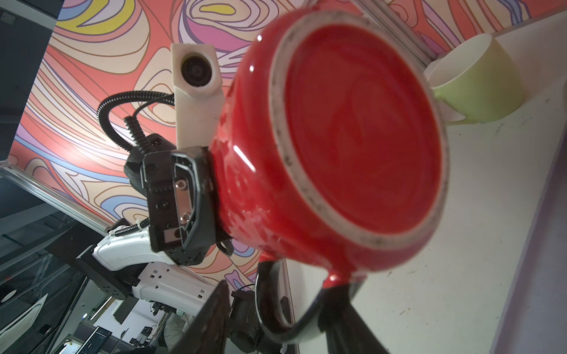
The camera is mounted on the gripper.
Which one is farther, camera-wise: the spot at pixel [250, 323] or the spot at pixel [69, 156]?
spot at pixel [69, 156]
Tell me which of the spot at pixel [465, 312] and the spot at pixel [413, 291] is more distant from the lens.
spot at pixel [413, 291]
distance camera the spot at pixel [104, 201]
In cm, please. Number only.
69.1
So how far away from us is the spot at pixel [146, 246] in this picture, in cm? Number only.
29.5
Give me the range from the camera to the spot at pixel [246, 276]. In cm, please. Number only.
76.4
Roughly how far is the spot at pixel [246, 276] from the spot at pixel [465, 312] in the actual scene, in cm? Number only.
66.8
